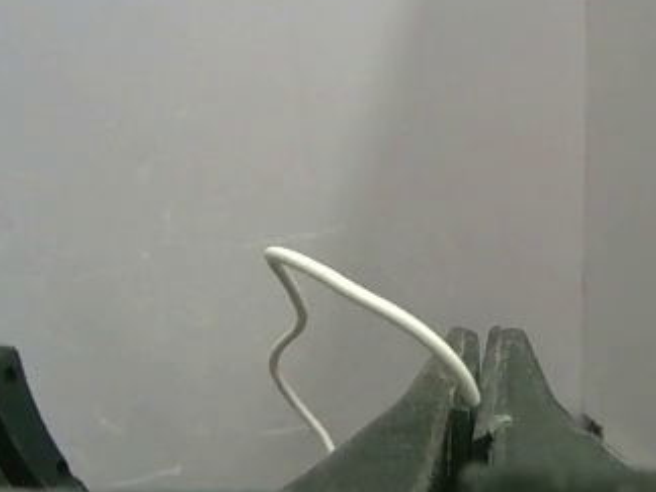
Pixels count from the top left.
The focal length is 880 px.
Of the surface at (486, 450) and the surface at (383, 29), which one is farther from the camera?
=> surface at (383, 29)
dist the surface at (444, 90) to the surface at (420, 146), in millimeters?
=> 55
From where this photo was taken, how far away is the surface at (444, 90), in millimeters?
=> 777
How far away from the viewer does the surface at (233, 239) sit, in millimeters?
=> 746
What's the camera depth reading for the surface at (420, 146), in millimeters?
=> 787
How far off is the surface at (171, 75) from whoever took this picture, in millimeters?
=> 677
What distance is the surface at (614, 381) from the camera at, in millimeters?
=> 938
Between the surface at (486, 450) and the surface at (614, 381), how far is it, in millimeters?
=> 911
